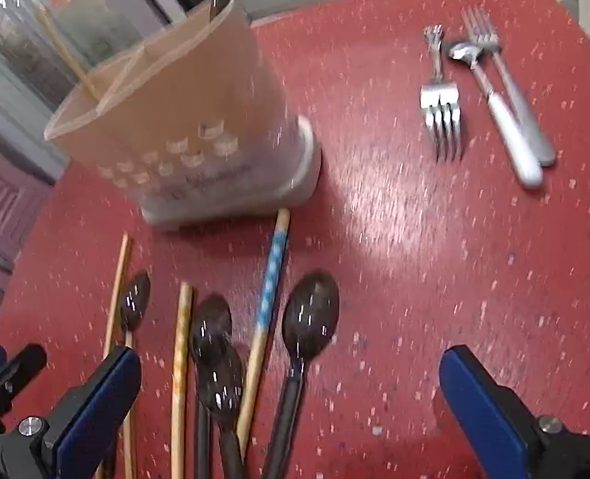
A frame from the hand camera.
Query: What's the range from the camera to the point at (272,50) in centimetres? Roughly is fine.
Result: 39 cm
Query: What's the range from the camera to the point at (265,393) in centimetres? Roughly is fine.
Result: 18 cm
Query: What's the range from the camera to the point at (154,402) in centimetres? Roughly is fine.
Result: 20 cm
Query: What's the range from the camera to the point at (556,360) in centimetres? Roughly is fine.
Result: 13 cm
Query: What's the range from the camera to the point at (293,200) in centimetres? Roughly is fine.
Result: 23 cm
